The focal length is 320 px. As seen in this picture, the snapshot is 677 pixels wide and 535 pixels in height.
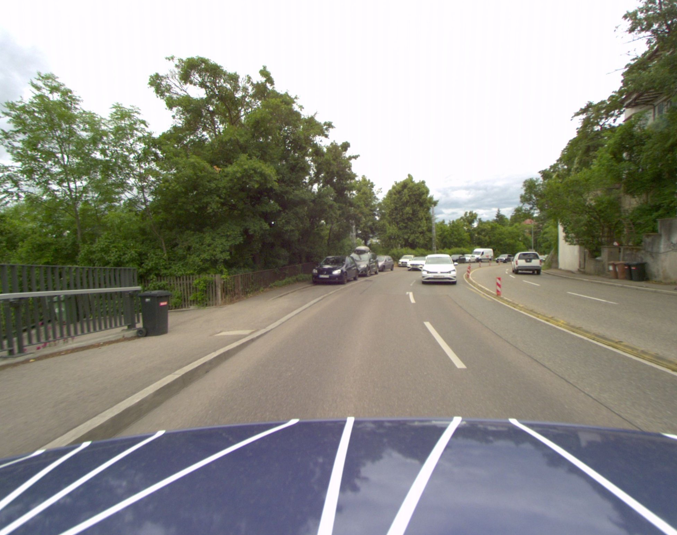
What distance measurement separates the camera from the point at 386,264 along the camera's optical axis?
91.9 feet

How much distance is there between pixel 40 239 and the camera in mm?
10551

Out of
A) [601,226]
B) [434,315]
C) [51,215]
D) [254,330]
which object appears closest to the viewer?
[254,330]

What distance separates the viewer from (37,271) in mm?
10438

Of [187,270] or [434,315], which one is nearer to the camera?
[434,315]

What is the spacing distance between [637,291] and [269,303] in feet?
48.5

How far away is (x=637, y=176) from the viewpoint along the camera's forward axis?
18.0 m

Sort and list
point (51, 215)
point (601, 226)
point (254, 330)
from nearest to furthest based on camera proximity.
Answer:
1. point (254, 330)
2. point (51, 215)
3. point (601, 226)

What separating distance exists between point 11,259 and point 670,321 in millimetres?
19273

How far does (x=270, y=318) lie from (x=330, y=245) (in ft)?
46.9

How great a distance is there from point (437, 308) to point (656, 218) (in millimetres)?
15609

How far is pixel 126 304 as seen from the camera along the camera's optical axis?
6668 millimetres

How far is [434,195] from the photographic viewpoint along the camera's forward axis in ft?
164

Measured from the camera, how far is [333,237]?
70.5 feet

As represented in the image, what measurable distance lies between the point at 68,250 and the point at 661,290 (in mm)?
21769

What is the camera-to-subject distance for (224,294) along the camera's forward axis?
1135 centimetres

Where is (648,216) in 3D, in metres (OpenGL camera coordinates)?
(17.21, 2.82, -16.72)

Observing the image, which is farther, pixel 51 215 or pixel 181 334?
pixel 51 215

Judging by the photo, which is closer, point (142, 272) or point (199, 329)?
point (199, 329)

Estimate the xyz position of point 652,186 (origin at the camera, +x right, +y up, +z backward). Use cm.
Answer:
(1964, 503, -1883)

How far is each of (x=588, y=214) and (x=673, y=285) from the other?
872 cm

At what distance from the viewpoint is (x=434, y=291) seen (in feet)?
46.6

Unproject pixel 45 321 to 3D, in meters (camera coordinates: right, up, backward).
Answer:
(-4.46, -0.82, -5.05)
